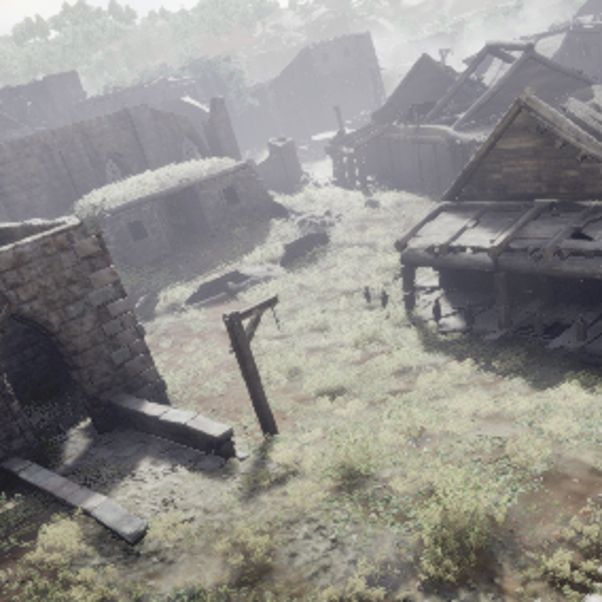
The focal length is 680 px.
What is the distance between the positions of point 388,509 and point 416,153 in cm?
3063

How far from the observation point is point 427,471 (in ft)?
43.0

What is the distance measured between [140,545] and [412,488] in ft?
17.4

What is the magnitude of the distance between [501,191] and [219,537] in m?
15.6

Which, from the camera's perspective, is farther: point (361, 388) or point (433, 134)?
point (433, 134)

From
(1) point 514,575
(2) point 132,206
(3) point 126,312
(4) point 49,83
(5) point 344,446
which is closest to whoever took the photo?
(1) point 514,575

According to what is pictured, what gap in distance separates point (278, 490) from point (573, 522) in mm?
5822

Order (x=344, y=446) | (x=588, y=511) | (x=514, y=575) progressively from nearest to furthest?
(x=514, y=575), (x=588, y=511), (x=344, y=446)

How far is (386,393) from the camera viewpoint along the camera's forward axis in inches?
750

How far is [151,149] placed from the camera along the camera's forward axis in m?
42.7

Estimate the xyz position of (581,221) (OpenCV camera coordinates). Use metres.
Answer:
(8.03, -2.16, 19.37)

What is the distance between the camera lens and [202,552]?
39.8 feet

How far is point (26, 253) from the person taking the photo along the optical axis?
1753 cm

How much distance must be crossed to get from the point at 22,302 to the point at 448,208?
14.4 meters

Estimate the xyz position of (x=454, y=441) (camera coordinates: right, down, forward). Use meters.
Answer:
(3.34, 3.07, 14.13)

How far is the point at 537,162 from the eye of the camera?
21273 millimetres

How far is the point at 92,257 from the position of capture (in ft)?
61.1

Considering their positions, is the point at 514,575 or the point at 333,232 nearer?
the point at 514,575

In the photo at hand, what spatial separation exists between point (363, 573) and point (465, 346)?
37.3 feet

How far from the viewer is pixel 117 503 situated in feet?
46.0

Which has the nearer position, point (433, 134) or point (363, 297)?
point (363, 297)

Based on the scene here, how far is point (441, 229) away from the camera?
77.7ft

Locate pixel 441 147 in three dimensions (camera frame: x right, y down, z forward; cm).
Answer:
(741, -760, 3648)
